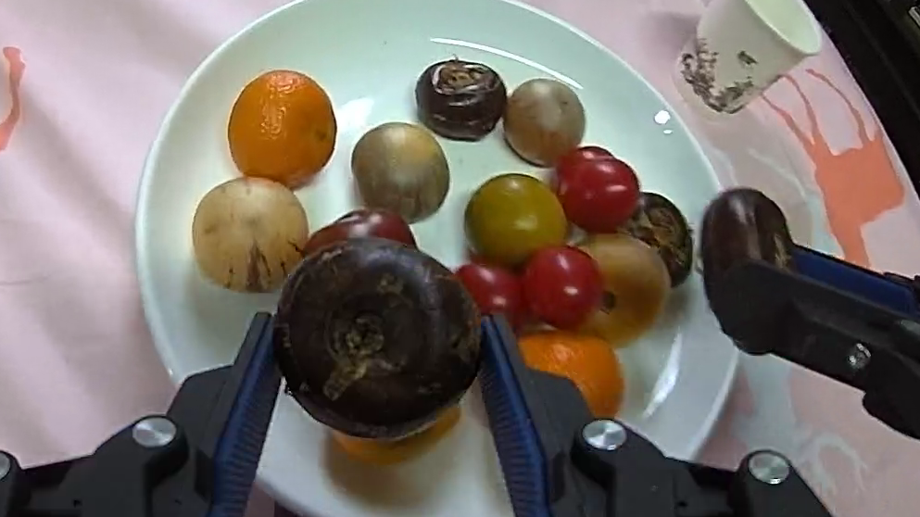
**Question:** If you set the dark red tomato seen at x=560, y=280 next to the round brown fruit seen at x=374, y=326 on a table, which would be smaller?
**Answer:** the dark red tomato

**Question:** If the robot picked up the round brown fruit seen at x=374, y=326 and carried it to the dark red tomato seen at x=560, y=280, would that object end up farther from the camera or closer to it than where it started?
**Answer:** farther

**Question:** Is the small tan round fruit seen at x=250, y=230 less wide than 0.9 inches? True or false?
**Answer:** false

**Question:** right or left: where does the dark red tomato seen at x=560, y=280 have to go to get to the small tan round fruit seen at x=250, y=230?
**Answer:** left

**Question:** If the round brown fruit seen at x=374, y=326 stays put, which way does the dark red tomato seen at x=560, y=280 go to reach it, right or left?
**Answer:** left

